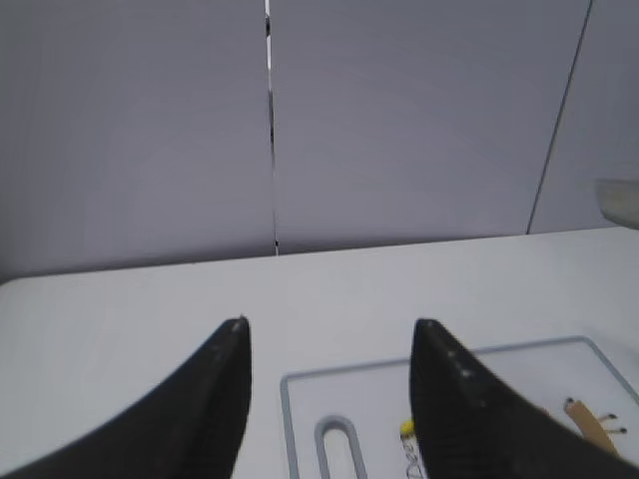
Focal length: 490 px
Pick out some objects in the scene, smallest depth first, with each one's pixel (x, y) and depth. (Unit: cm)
- gray U-shaped object: [341, 423], 48.1 cm
- white tray: [373, 399], 50.4 cm

